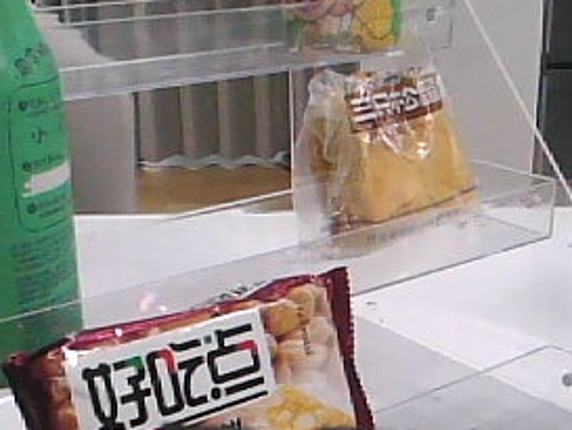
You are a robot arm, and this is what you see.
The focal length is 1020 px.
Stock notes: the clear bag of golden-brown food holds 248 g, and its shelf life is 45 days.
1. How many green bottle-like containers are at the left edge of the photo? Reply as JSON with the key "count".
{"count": 1}
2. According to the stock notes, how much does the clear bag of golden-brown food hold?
248 g
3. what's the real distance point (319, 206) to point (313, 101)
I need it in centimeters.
It's about 5.3 centimeters.
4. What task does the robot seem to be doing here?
Handling snacks on a display shelf
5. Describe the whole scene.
Packaged goods sit on and around clear plastic shelves above a white surface. A snack packet with large black Chinese characters is at the front, a clear bag of something golden-brown is on a shelf behind it, and a green container stands at the left. Part of another colourful package shows at the top, with grey vertical folds in the background.
